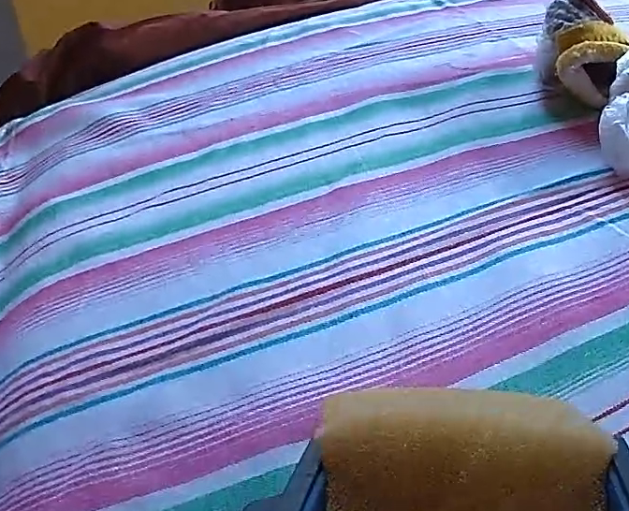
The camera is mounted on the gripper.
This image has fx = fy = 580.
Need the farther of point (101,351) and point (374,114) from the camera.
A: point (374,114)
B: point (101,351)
A
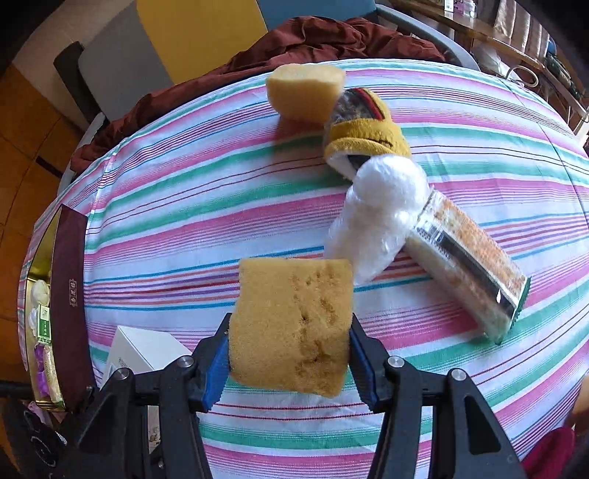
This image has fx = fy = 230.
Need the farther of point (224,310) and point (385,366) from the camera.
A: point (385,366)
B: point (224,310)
B
